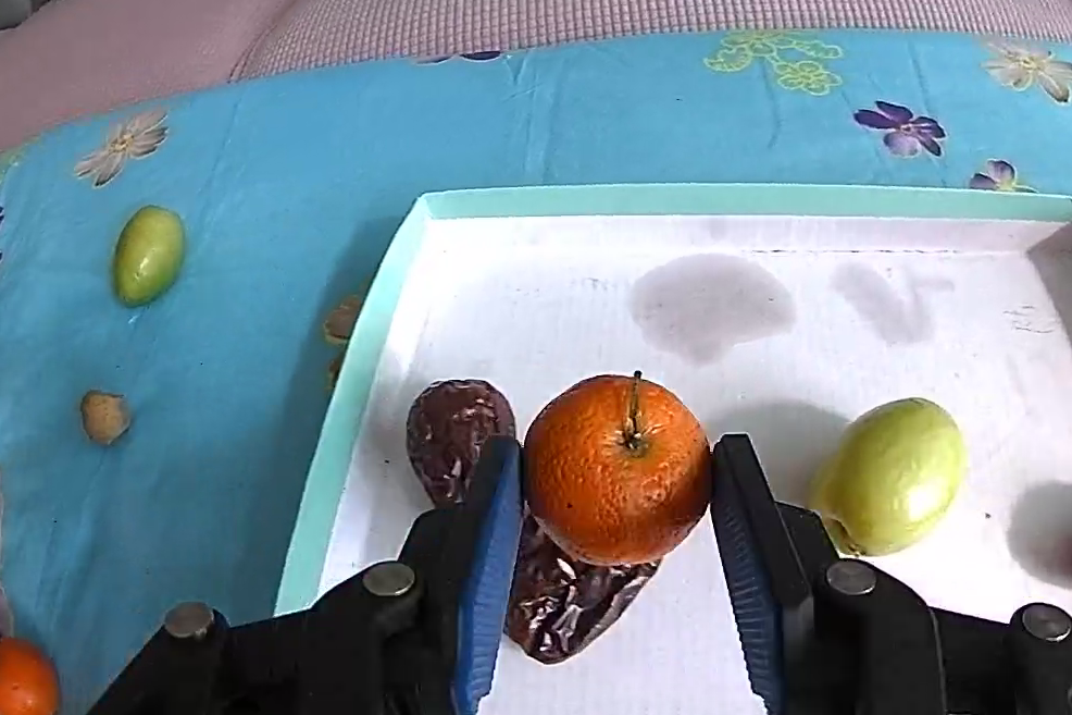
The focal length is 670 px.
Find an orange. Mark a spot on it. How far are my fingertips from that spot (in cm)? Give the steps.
Where the fingertips would meet: at (614, 466), depth ≈ 12.9 cm
Orange: at (615, 459), depth ≈ 9.7 cm
Ahead = object depth − fingertip depth = 9.7 − 12.9 = -3.2 cm
Right of the fingertips ≈ 0.0 cm
Down from the fingertips ≈ -1.0 cm
Total distance = √(ahead² + right² + down²) = √((-3.2)² + 0.0² + (-1.0)²) = 3.4 cm
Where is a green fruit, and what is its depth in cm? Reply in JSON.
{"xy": [894, 475], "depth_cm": 15.3}
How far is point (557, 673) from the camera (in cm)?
15.8
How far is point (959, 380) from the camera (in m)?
0.21
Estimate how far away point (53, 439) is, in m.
0.21
